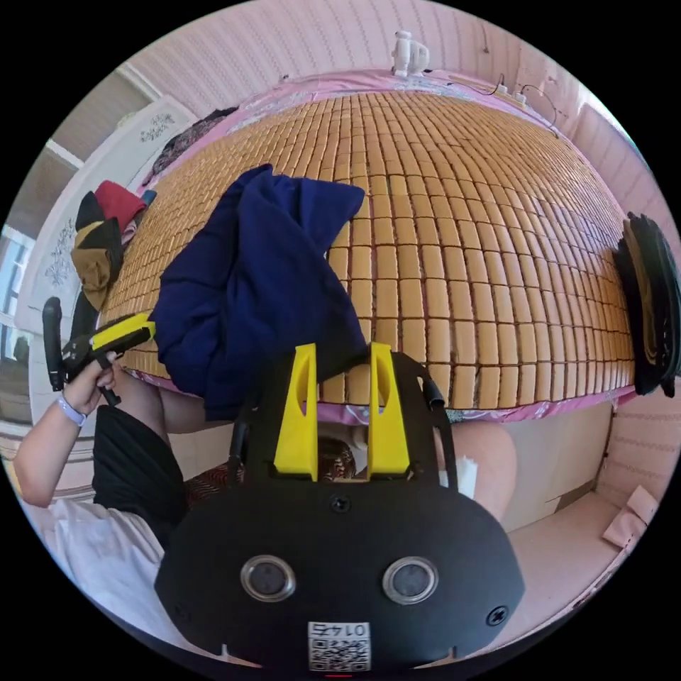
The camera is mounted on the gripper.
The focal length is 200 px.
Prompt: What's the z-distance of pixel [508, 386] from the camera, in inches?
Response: 5 inches

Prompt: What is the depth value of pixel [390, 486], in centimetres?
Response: 5 centimetres

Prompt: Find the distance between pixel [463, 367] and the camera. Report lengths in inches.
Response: 6 inches

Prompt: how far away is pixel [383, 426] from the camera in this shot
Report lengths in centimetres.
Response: 7 centimetres

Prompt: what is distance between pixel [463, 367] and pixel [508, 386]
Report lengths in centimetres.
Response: 5 centimetres

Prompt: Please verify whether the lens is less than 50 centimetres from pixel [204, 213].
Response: Yep

